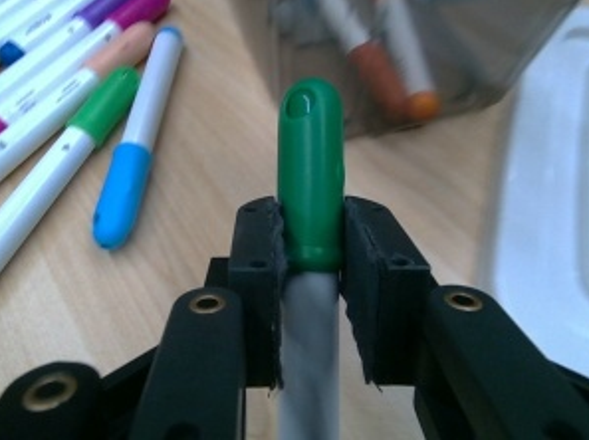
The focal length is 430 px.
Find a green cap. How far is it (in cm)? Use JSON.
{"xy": [312, 163], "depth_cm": 10.3}
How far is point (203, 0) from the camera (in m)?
0.274
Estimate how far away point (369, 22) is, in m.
0.151
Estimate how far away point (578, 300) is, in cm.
16.4
